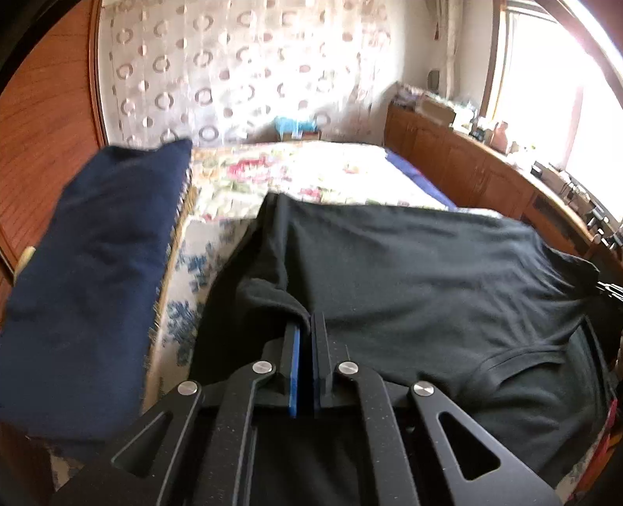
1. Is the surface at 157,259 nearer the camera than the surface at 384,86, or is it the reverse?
surface at 157,259
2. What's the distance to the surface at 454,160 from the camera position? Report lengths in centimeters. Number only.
135.9
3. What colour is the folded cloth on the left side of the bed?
Navy blue
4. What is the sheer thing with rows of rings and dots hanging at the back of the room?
It looks like a sheer patterned curtain.
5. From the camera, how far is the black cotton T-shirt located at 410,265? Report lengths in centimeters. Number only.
22.2
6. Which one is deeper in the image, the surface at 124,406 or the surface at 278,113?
surface at 278,113
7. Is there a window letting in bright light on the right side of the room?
Yes, bright light is coming through a window on the right.
